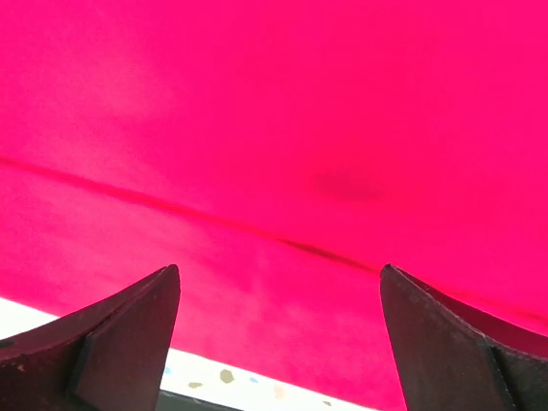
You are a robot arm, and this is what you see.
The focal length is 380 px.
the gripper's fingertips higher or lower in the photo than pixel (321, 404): higher
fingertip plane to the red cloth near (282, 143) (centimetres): 7.2
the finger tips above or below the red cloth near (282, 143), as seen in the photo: below
